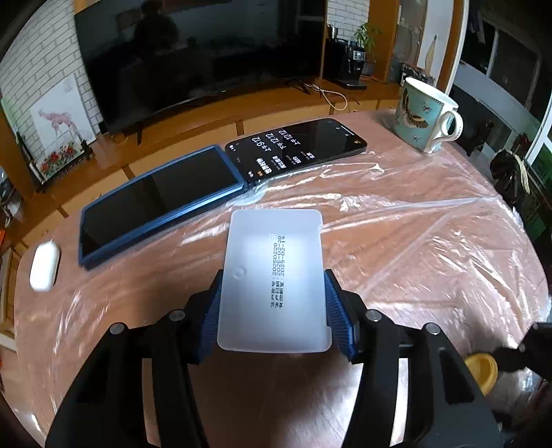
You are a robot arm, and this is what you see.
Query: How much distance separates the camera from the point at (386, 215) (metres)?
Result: 0.161 metres
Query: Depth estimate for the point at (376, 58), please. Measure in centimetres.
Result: 124.5 centimetres
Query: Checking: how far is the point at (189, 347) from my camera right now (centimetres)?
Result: 6.3 centimetres
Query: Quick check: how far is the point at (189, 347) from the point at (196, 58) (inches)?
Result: 42.0 inches
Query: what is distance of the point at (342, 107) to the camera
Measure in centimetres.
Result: 110.4 centimetres
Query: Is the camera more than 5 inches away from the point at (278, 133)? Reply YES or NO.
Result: YES
